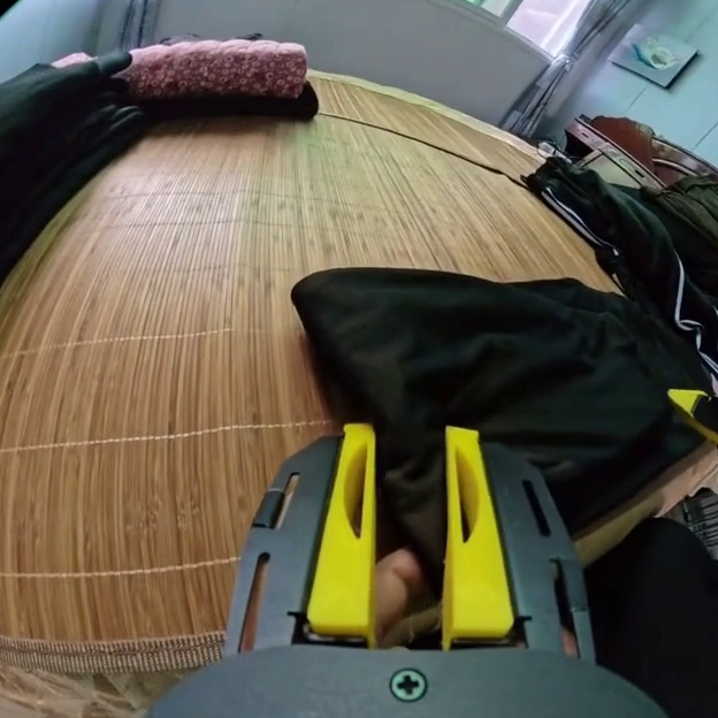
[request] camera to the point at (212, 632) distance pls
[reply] Around 10.3 centimeters
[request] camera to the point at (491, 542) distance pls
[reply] Around 6.7 centimeters
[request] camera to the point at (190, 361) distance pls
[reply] Around 18.8 centimeters
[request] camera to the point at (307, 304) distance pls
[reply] Around 20.4 centimeters
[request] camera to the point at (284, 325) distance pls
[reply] Around 22.2 centimeters
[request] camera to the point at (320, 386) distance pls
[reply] Around 19.9 centimeters
